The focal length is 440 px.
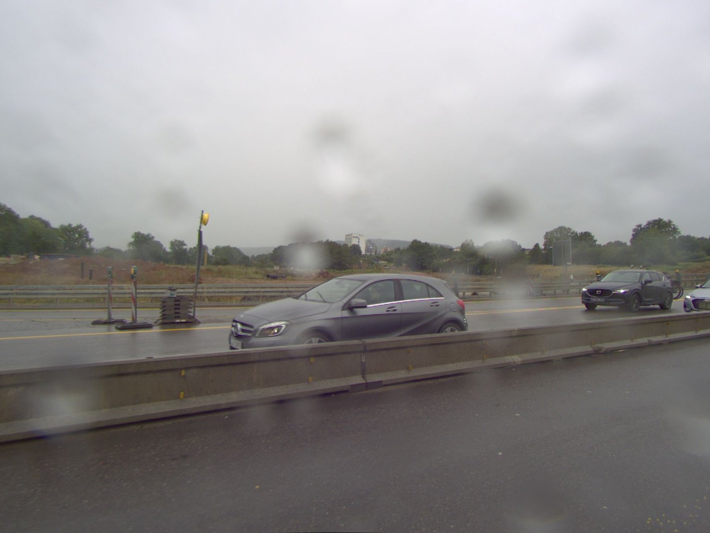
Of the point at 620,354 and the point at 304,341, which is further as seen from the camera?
the point at 620,354

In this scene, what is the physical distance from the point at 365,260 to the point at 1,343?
22576mm

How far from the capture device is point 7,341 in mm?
7972

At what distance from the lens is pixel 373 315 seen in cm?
677

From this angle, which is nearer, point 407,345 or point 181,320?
point 407,345

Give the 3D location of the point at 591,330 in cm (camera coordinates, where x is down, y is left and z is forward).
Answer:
(118, -453, 862)

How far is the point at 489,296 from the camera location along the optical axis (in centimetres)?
2374

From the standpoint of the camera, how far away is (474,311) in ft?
26.2

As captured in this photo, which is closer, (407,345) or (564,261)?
(407,345)

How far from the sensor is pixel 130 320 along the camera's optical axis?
10668 mm

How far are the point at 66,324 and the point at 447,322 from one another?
355 inches

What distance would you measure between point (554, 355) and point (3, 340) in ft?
33.5

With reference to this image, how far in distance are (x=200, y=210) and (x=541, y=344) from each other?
924 centimetres

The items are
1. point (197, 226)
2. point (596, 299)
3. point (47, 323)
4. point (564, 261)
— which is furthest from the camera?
point (564, 261)

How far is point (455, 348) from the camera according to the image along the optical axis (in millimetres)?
6569

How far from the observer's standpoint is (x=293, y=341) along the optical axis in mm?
6241

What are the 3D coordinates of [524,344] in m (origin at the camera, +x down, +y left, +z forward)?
(1.26, -2.84, 7.49)

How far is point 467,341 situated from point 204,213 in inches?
330

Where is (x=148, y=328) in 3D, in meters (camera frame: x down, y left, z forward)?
(1.39, 4.76, 9.87)

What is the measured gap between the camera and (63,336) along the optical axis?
27.6 feet

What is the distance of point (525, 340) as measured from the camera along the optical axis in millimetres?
7466

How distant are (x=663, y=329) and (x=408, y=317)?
6907 mm

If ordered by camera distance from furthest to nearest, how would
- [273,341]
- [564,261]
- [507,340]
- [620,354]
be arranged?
[564,261] → [620,354] → [507,340] → [273,341]
